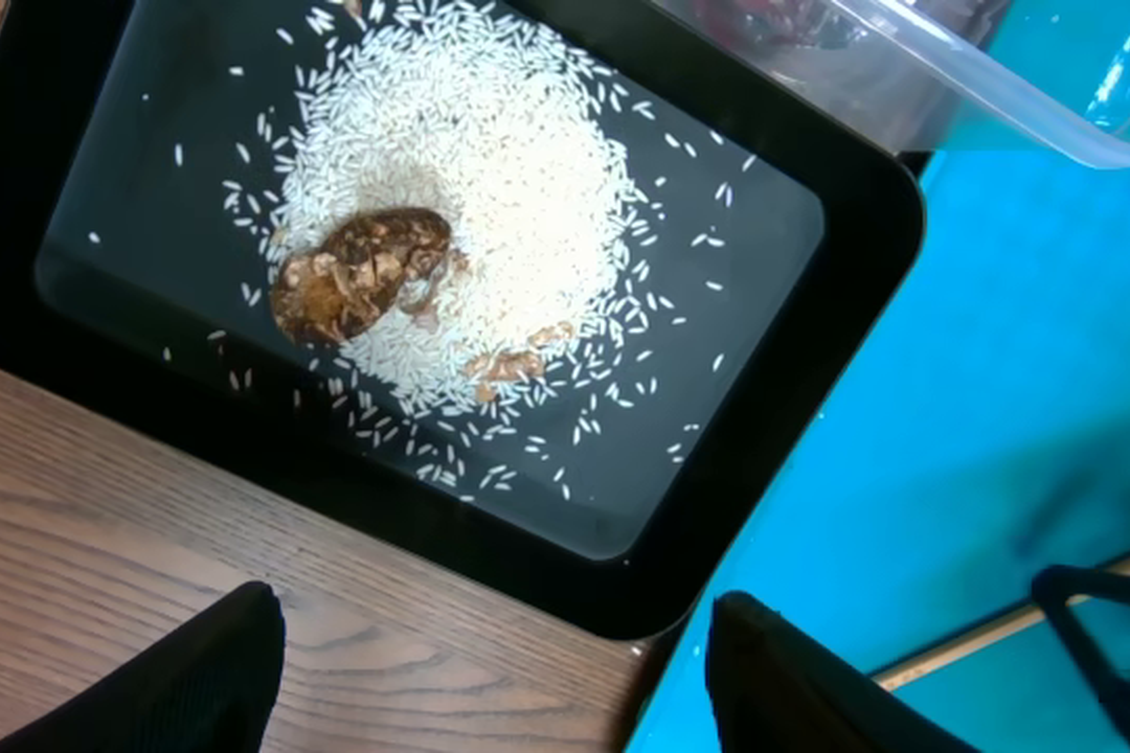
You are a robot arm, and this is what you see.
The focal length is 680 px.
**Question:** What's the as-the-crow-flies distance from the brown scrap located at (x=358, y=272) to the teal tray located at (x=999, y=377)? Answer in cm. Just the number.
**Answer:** 25.3

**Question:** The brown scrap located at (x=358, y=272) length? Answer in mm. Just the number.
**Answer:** 67

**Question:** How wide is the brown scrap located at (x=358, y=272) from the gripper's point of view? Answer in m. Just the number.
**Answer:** 0.030

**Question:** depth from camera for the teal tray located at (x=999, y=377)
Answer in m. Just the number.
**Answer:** 0.270

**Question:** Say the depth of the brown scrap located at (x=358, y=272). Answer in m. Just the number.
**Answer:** 0.221

